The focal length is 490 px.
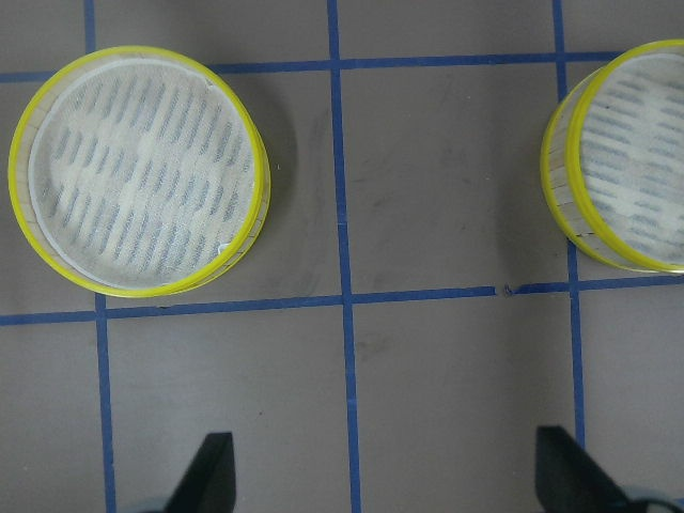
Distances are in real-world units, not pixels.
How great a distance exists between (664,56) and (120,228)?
549 mm

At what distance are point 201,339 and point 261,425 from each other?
10.6 cm

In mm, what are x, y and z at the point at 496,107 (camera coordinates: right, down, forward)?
(153, -151, 510)

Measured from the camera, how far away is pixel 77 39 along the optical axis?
0.484 metres

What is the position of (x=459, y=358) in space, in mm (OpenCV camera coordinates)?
(114, 109, 509)

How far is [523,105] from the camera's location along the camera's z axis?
0.511m

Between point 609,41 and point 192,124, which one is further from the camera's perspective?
point 609,41

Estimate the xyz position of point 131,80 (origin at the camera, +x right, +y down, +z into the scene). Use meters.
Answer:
(-0.200, -0.160, 0.455)

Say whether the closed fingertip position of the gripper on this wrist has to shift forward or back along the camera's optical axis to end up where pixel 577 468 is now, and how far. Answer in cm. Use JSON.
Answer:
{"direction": "back", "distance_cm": 4.0}

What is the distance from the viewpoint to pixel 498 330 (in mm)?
512

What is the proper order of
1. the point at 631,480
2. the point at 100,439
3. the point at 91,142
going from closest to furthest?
the point at 91,142 → the point at 100,439 → the point at 631,480

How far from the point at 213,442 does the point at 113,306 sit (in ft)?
1.321

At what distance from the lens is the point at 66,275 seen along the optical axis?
0.424 m

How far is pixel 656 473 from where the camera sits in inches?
20.57

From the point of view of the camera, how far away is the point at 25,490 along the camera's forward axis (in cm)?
48.6

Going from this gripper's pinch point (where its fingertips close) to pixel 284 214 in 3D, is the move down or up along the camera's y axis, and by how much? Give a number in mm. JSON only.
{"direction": "up", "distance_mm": 99}

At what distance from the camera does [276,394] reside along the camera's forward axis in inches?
19.65

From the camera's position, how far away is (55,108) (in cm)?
43.8

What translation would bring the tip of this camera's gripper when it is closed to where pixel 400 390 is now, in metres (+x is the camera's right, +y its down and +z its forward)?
(0.042, 0.081, 0.347)

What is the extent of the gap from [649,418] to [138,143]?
589 mm

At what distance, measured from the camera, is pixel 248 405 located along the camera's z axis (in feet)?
1.632

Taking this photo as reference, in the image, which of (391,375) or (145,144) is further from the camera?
(391,375)

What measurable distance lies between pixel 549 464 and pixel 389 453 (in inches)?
15.73

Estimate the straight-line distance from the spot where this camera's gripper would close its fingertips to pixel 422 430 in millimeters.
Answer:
375

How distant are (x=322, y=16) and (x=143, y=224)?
271 mm

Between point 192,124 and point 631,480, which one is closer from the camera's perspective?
point 192,124

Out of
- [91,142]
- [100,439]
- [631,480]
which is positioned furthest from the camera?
[631,480]
